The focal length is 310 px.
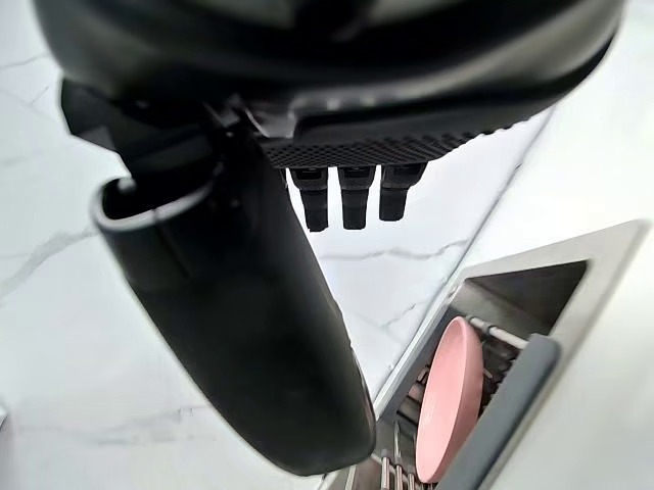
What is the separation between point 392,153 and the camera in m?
0.073

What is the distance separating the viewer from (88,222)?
2.069ft

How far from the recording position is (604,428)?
4.42 inches

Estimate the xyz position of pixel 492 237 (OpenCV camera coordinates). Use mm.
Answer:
(276, -19, 530)

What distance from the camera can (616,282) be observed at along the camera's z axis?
0.155m

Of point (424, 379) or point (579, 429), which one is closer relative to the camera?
point (579, 429)

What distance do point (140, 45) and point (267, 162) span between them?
0.078 feet

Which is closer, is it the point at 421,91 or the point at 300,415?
the point at 421,91

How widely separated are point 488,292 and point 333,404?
0.429m

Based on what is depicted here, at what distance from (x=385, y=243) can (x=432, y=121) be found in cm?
57.8

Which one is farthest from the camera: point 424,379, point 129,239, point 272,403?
point 424,379

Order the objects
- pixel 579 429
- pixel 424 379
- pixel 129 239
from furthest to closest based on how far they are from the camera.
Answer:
pixel 424 379
pixel 579 429
pixel 129 239

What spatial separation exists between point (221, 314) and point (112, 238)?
0.82 inches

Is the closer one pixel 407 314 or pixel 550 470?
pixel 550 470

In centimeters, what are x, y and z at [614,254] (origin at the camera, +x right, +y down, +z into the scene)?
(15.8, 0.4, 17.0)

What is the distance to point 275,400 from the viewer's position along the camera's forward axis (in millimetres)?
67

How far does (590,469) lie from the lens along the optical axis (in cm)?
10.7

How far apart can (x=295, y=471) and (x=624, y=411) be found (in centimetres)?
12.0

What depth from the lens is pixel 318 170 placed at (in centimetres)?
11.1

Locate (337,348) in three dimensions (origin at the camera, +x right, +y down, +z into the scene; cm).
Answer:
(0.1, 2.3, 6.9)

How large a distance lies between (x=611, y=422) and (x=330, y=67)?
15.4 centimetres

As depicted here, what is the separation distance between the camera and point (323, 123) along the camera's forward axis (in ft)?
0.181

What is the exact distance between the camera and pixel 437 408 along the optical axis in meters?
0.405
